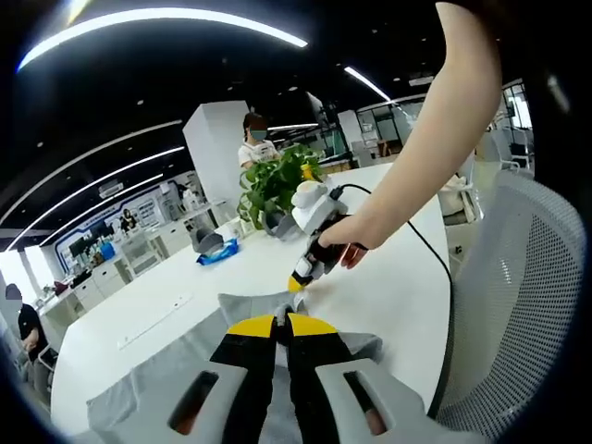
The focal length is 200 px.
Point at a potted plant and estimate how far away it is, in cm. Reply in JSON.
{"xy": [274, 180], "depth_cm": 68.0}
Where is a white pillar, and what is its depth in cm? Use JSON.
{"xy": [213, 131], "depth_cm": 307.4}
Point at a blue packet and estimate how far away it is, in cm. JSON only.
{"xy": [228, 250], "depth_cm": 68.4}
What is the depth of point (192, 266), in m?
0.707
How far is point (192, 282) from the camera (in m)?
0.572
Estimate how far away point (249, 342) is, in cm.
7.8
